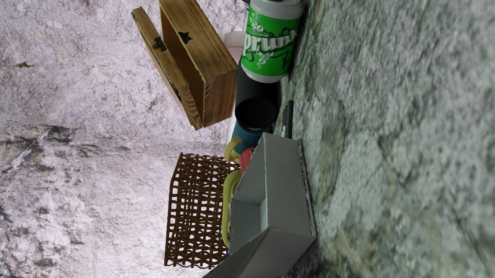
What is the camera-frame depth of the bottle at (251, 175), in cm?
67.1
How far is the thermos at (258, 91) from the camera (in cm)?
76.7
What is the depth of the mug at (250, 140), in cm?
78.3
